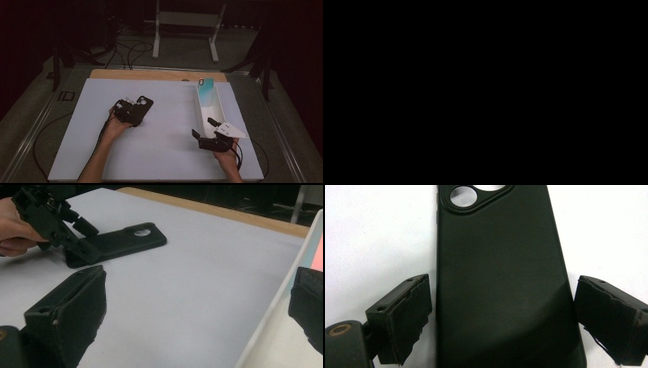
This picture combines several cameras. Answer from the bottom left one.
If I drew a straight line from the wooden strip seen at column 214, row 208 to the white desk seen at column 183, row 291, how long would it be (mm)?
334 millimetres
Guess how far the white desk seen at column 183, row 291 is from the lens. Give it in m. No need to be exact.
0.28 metres
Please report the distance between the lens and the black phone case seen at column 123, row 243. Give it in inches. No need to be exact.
15 inches
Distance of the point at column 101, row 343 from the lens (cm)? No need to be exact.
23 centimetres
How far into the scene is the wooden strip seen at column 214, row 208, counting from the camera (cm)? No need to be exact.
54 centimetres
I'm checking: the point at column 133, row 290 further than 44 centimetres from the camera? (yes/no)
no
